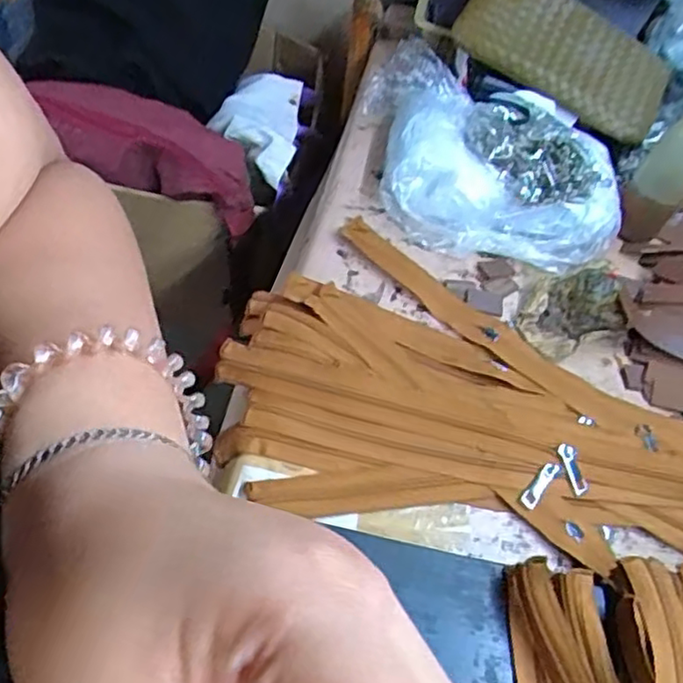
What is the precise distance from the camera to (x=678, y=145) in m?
0.571

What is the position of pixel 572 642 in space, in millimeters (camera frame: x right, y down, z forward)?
(118, 153, 343)

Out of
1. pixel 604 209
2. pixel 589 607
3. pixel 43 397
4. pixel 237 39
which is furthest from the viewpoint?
pixel 237 39

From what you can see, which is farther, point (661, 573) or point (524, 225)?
point (524, 225)

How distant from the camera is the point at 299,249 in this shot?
563 mm

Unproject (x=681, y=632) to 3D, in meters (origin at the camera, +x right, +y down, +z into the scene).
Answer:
(0.186, 0.159, 0.368)

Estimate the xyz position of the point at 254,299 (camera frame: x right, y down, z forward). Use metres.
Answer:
(-0.066, -0.031, 0.505)

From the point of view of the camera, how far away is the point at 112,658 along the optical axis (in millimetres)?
126

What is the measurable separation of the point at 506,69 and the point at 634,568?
1.493 feet

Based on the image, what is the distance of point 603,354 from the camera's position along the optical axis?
539 millimetres

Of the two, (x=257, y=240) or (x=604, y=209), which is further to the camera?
(x=257, y=240)

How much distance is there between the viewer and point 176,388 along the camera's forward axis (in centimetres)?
23.3

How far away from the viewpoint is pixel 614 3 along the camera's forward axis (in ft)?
2.217

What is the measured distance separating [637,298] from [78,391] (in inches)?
19.64

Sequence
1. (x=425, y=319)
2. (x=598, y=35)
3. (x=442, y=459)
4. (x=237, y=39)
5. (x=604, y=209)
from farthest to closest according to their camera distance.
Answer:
(x=237, y=39), (x=598, y=35), (x=604, y=209), (x=425, y=319), (x=442, y=459)

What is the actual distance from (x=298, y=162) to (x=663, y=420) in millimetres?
497

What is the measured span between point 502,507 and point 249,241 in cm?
40.2

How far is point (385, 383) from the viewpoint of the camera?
46.0cm

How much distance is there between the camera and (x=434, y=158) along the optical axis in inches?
22.13

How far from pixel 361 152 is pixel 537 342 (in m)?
0.241

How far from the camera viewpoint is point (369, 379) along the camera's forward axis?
1.510ft

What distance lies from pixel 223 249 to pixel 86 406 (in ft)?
1.830

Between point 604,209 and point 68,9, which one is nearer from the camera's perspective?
point 604,209
